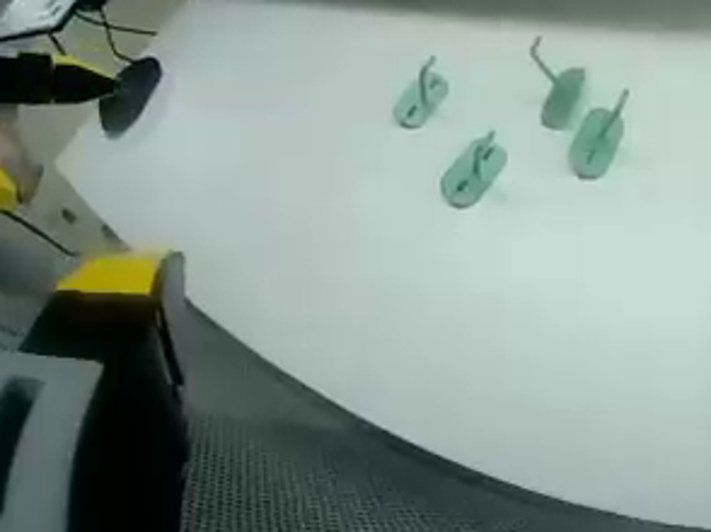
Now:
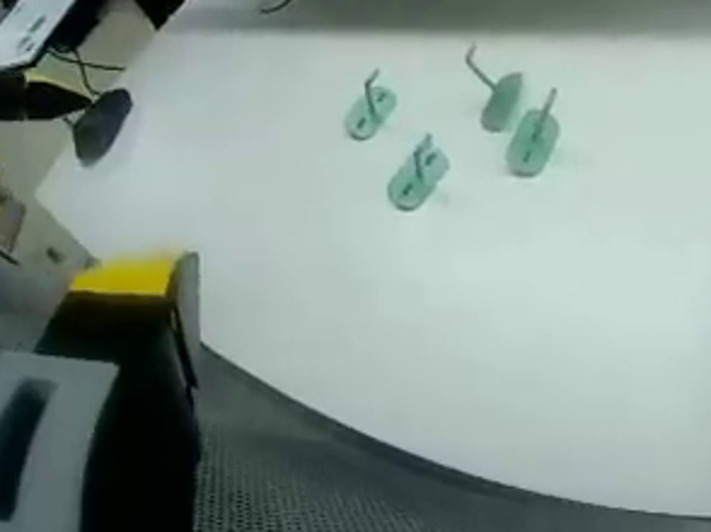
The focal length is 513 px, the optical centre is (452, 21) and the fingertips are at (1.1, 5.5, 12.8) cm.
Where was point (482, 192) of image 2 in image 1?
[540, 191]
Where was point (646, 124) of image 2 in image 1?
[705, 129]
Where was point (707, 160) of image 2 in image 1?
out of view
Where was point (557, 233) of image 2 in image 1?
[617, 239]
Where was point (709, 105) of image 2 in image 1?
out of view
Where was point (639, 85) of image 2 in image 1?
[696, 88]
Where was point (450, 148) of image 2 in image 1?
[508, 143]
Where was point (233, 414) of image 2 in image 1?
[255, 403]
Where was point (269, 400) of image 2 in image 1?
[292, 390]
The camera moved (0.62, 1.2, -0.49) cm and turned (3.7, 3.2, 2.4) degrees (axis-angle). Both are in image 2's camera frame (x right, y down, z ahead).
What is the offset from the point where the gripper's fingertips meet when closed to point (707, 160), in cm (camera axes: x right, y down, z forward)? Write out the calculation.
In image 1: out of view, so can't triangulate
Estimated depth ≈ 25.7 cm
Right of the camera ≈ 14.4 cm
Down from the camera ≈ 7.9 cm
Offset = (right, down, depth) − fingertips = (14.4, 7.9, 25.7) − (1.1, 5.5, 12.8) = (13.3, 2.4, 12.9) cm
Between the fingers? no
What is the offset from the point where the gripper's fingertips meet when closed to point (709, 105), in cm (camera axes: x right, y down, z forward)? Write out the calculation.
In image 1: out of view, so can't triangulate
Estimated depth ≈ 28.5 cm
Right of the camera ≈ 15.8 cm
Down from the camera ≈ 5.2 cm
Offset = (right, down, depth) − fingertips = (15.8, 5.2, 28.5) − (1.1, 5.5, 12.8) = (14.7, -0.3, 15.7) cm
Between the fingers? no
